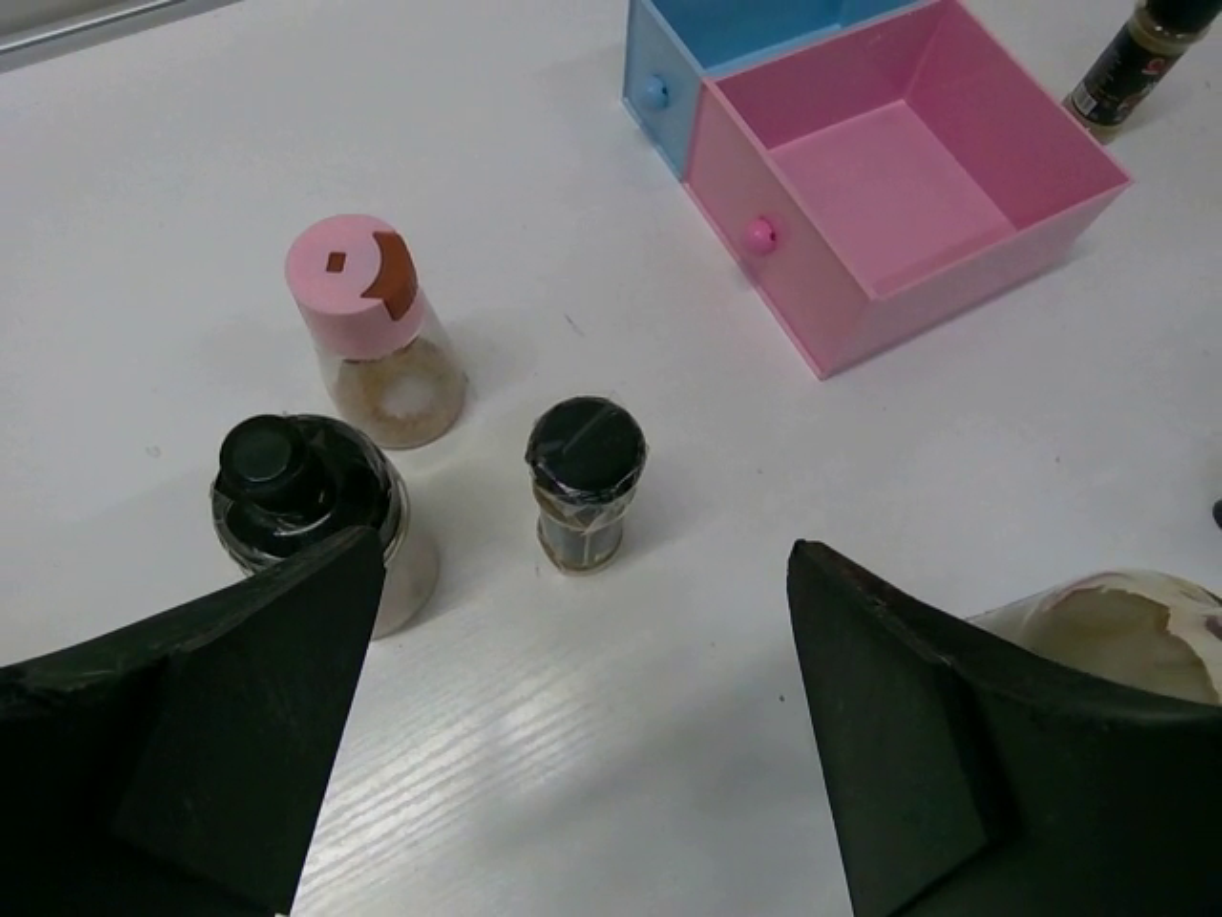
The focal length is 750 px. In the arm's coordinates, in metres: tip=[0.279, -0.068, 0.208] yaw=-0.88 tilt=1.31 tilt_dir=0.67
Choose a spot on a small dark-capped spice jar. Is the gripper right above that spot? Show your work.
Small dark-capped spice jar: pixel (587, 449)
Where the gripper would land: (574, 690)
Gap right in the image ~ 0.002 m
Gap up in the image ~ 0.066 m
Image right, in the arm's axes = (cos(yaw), sin(yaw)) = (cos(-0.88), sin(-0.88)) = (0.637, -0.771)
Image up, in the arm's axes = (-sin(yaw), cos(yaw)) = (0.771, 0.637)
Move = gap right * image right + gap up * image up = 0.002 * (0.637, -0.771) + 0.066 * (0.771, 0.637) = (0.052, 0.041) m
Target = tip + move = (0.279, -0.068) + (0.052, 0.041) = (0.331, -0.027) m
Length of the move = sqrt(0.052**2 + 0.041**2) = 0.066 m
Lined up (within 0.02 m)? 0.066 >= 0.02, so no
